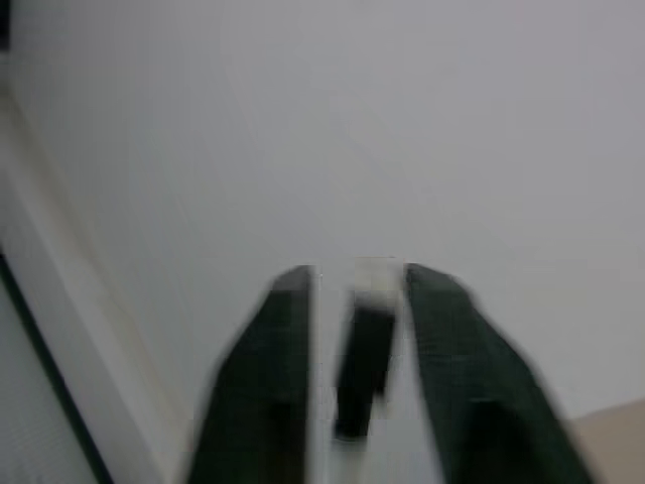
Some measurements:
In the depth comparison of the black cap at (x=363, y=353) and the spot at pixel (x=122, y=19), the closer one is the black cap at (x=363, y=353).
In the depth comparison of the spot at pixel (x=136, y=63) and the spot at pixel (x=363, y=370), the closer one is the spot at pixel (x=363, y=370).
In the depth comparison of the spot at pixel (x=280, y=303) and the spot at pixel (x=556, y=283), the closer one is the spot at pixel (x=280, y=303).
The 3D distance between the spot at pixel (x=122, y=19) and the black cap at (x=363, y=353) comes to 42.5 inches.
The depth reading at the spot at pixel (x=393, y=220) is 24.0 inches.
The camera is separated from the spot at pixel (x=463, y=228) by 21.8 inches.
